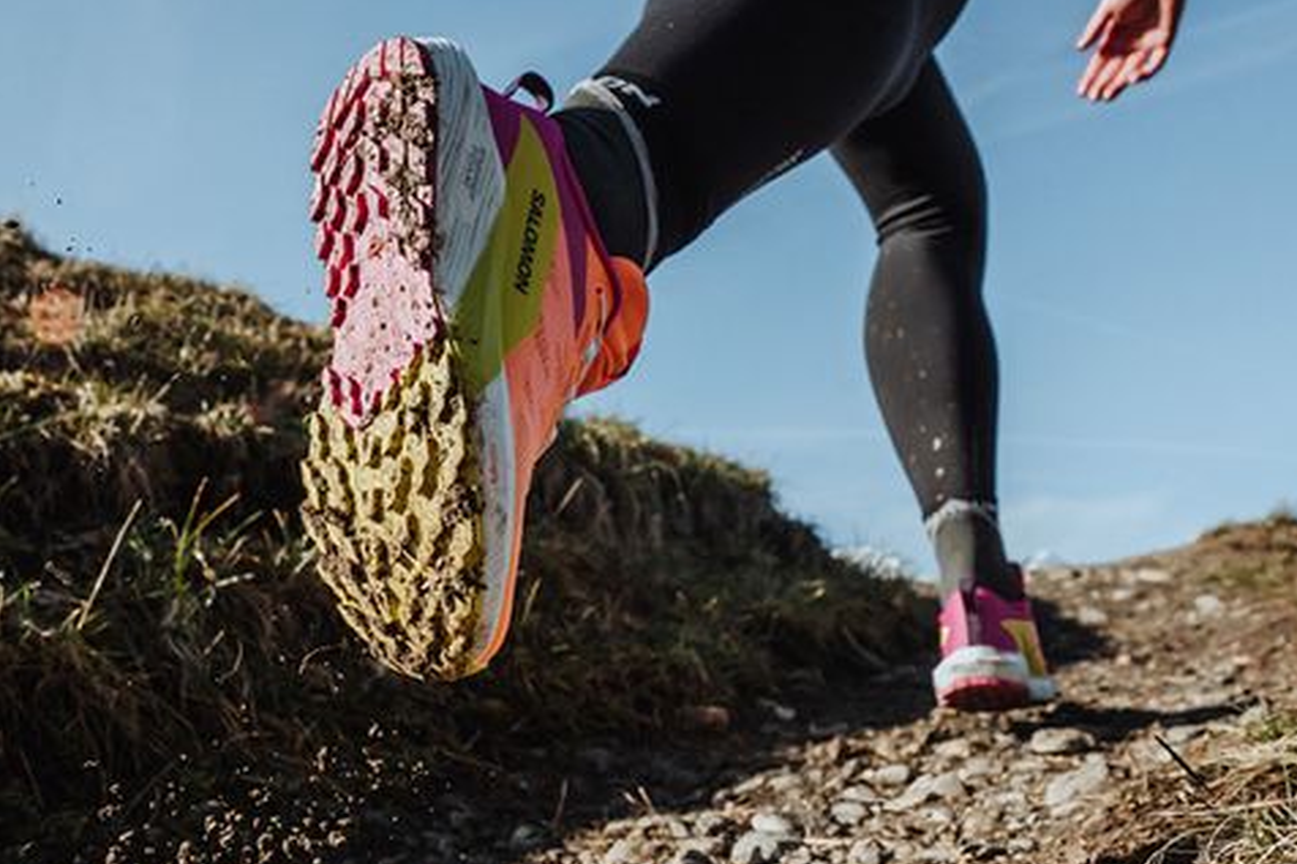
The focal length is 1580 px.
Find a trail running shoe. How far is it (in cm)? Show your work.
Pixel: (445, 344)
Opposite edges: (423, 671), (461, 55)
Apparent size = sqrt((461 - 423)^2 + (671 - 55)^2) = 617 px
Actual size: about 24.6 cm
Distance = focal length * actual size / apparent size = 1580 * 24.6 / 617 = 63.0 cm
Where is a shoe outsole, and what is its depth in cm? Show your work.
Pixel: (391, 382)
Opposite edges: (374, 50), (412, 671)
Apparent size = sqrt((412 - 374)^2 + (671 - 50)^2) = 622 px
Actual size: about 24.9 cm
Distance = focal length * actual size / apparent size = 1580 * 24.9 / 622 = 63.3 cm
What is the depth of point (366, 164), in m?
0.624
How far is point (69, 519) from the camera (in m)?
1.177
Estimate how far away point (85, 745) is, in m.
0.955
